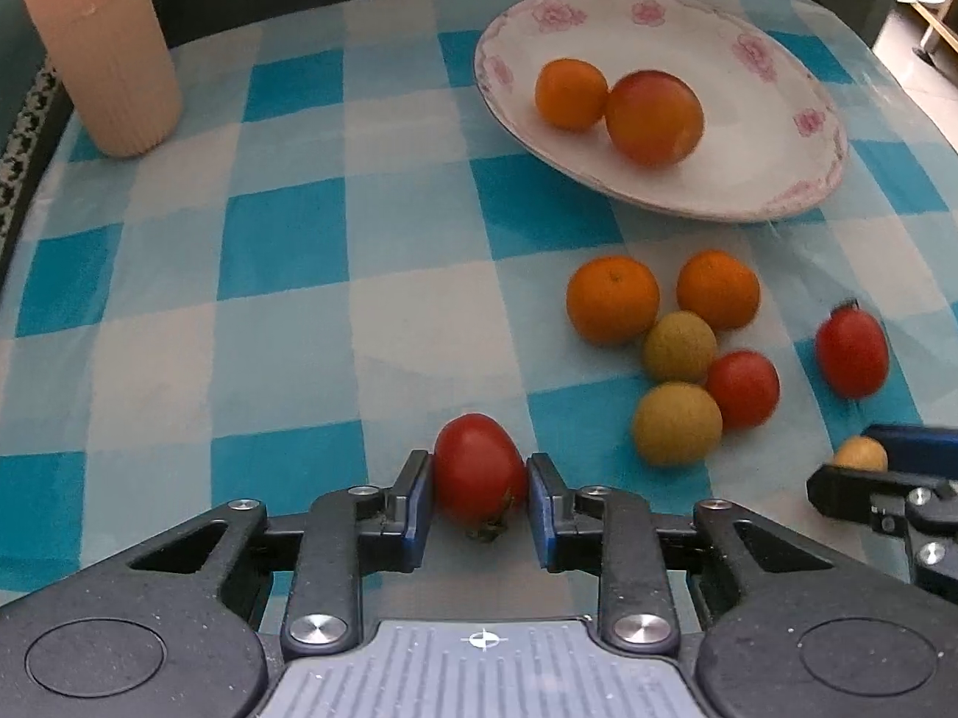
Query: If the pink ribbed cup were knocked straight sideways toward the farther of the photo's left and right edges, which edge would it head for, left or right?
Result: right
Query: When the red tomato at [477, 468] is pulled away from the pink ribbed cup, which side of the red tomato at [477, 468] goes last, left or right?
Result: left
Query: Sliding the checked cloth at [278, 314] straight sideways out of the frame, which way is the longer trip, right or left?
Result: right
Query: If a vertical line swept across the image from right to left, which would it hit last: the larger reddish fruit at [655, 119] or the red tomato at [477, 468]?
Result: the red tomato
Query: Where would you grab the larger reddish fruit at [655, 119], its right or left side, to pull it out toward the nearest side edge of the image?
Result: right
